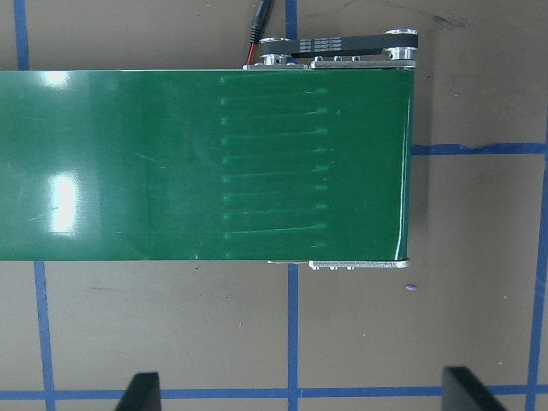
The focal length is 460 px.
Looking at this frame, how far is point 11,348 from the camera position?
17.85 inches

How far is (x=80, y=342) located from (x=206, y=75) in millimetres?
291

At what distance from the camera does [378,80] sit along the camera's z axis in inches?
13.95

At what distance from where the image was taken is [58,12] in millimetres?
406

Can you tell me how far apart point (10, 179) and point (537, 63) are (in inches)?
18.25

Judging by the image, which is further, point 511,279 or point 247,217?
point 511,279

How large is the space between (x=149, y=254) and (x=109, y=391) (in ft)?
0.597

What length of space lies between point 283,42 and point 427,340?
0.312 meters

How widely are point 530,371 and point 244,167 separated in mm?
355

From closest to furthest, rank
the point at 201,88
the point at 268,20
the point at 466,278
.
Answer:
the point at 201,88
the point at 268,20
the point at 466,278

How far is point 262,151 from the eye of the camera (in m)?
0.364

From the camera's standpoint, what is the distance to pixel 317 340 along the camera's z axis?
456mm

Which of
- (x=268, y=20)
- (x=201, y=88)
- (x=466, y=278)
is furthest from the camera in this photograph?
(x=466, y=278)

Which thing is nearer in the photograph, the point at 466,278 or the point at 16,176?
the point at 16,176

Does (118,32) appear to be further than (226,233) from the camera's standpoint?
Yes

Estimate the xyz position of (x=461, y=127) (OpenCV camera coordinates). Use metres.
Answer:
(0.171, -0.071, 0.427)

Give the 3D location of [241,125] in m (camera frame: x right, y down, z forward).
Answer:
(-0.025, -0.062, 0.361)

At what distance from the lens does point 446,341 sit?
1.502 ft

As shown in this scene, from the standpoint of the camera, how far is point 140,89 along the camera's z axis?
1.167 ft

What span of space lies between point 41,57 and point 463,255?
43.1cm

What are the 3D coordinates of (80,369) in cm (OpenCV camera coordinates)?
(-19.4, 16.4, 45.8)

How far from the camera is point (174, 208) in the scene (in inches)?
14.60

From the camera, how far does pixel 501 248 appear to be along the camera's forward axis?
444mm
